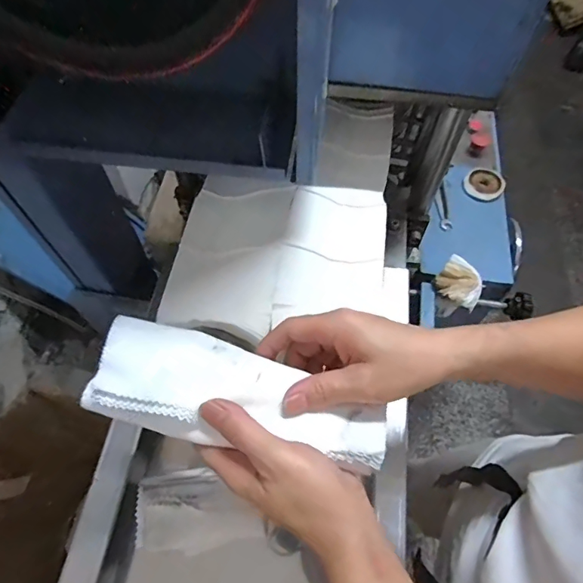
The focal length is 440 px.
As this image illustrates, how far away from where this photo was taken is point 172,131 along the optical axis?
1.436 feet

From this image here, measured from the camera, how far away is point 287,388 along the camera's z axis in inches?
13.01

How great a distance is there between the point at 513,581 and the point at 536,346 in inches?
7.40

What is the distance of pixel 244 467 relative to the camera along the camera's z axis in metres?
0.295

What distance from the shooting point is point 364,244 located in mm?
494

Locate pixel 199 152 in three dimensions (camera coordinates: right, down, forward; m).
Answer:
(-0.093, -0.141, 0.447)

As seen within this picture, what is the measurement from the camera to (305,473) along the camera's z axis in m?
0.273

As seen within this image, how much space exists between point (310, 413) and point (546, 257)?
69.04 inches

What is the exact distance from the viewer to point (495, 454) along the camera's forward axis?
591mm

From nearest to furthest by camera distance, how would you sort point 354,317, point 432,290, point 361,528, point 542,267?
1. point 361,528
2. point 354,317
3. point 432,290
4. point 542,267

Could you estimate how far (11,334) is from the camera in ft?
4.469

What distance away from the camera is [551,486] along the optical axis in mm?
396

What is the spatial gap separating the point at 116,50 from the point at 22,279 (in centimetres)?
104.9

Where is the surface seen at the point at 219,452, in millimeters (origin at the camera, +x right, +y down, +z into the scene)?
(-50, 111, 306)

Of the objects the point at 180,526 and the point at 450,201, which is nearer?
the point at 180,526

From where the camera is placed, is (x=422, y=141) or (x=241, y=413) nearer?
(x=241, y=413)

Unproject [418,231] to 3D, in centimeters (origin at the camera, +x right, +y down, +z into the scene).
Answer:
(19.4, -9.2, 67.6)

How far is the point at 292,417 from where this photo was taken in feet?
1.048

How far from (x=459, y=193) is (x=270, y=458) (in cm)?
75.5

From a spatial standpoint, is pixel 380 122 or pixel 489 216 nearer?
pixel 380 122

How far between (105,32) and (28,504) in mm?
738

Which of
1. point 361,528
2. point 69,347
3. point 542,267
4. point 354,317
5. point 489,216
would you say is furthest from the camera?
point 542,267

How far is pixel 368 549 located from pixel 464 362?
13.8 centimetres
